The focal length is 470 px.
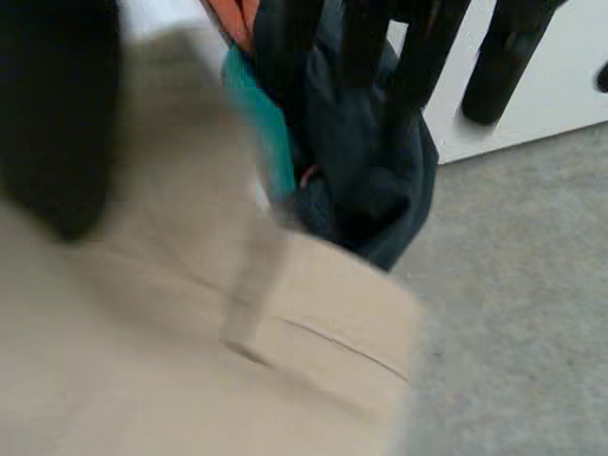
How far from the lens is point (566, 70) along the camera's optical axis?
28.71 inches

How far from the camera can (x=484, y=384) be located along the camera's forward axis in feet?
2.052

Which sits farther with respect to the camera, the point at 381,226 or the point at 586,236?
the point at 586,236

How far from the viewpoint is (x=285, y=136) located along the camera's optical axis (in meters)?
0.424

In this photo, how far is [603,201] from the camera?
2.355ft

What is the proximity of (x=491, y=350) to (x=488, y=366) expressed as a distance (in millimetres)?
24

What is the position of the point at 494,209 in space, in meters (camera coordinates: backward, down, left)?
(-0.785, -0.031, -0.317)

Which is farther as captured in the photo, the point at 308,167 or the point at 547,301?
the point at 547,301

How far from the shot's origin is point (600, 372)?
0.583m

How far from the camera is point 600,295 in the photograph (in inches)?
25.10

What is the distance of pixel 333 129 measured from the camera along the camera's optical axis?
420 mm

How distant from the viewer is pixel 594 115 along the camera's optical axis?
2.591ft

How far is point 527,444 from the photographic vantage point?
1.858 ft

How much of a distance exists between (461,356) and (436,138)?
1.254ft

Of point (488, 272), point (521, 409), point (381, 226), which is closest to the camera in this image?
point (381, 226)

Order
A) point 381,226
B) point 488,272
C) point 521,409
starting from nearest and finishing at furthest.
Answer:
point 381,226 → point 521,409 → point 488,272

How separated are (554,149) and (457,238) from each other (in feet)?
0.781

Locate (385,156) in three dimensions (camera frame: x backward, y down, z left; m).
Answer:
(-0.428, -0.066, -0.074)

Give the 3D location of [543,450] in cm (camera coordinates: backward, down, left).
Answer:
(-55.7, 26.2, -28.1)

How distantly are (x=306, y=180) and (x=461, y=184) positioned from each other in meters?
0.491

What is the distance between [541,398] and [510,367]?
0.165 ft

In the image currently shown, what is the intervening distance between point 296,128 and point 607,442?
0.497m

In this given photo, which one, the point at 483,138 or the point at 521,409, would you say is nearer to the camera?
the point at 521,409
